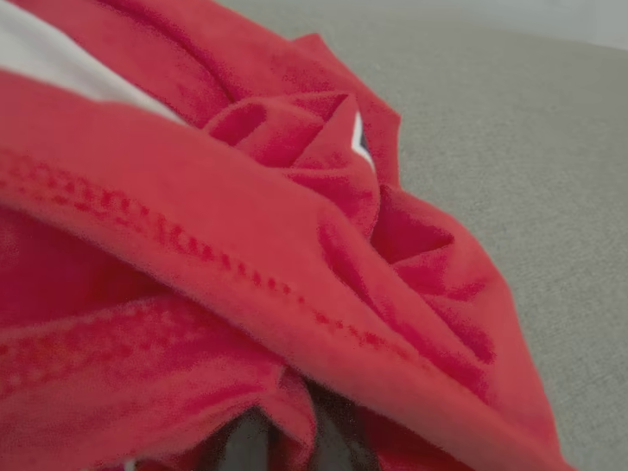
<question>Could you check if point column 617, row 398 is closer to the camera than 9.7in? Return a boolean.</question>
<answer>True</answer>
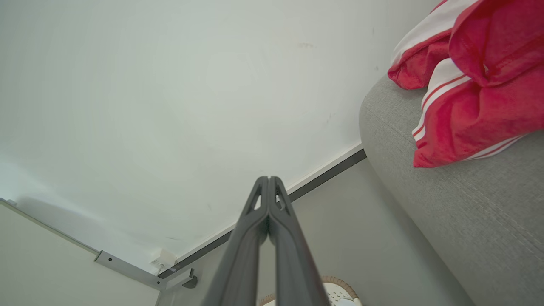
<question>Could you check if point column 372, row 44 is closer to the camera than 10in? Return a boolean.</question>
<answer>False</answer>
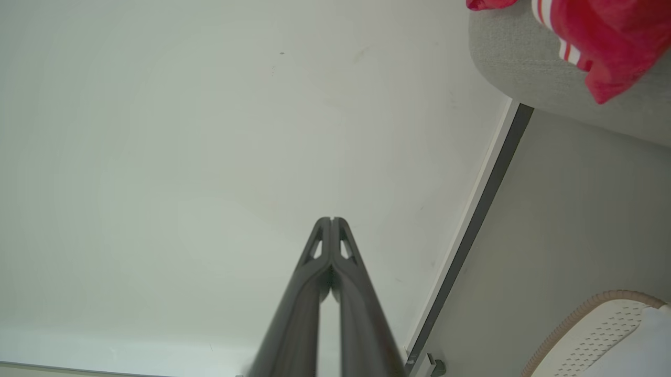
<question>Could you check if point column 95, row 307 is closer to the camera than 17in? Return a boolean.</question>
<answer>False</answer>
